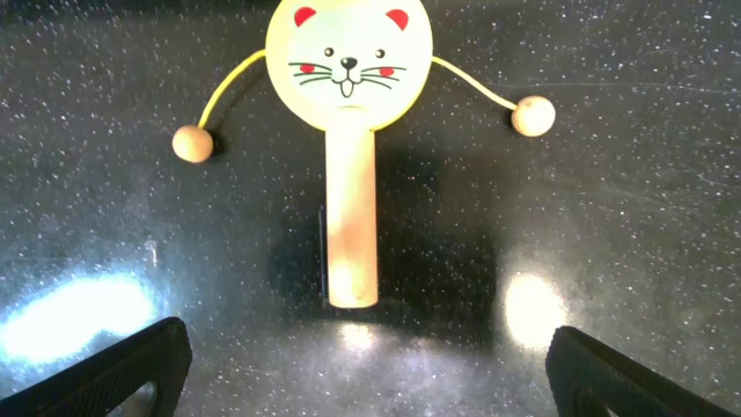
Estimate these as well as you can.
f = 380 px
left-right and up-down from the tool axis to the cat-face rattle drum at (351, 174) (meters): left 0.005; up 0.034
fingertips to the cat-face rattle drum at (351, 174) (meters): 0.041
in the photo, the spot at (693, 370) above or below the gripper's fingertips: below
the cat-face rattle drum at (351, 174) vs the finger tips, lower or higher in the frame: higher
